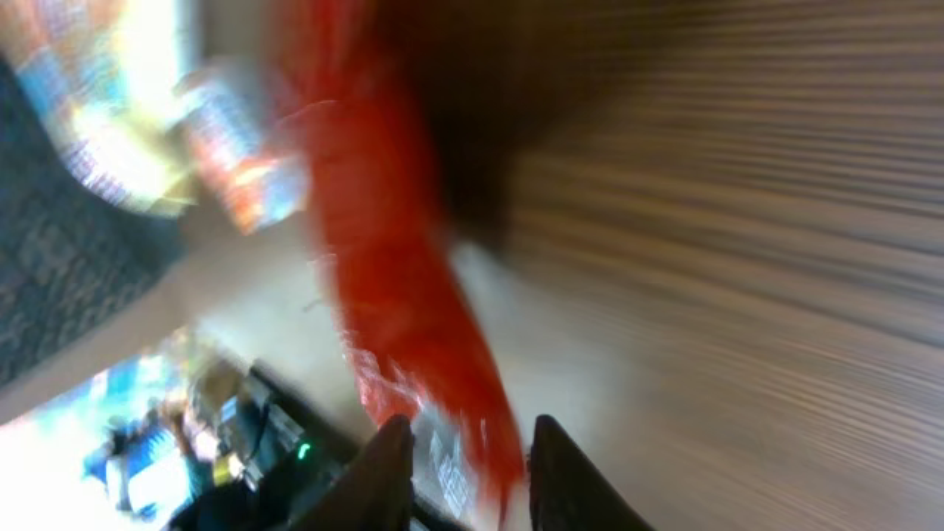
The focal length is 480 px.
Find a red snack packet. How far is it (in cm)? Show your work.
Location: (418, 351)
Opposite edges: (327, 275), (440, 241)
Size in the image = √((440 - 327)² + (275 - 241)²) = 118 px
Physical size ≈ 3.9 cm
Distance from the camera = focal length · physical size / size in the image = 480 · 3.9 / 118 = 15.9 cm
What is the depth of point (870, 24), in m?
0.08
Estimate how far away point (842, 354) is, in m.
0.11
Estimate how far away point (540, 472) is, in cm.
7.7
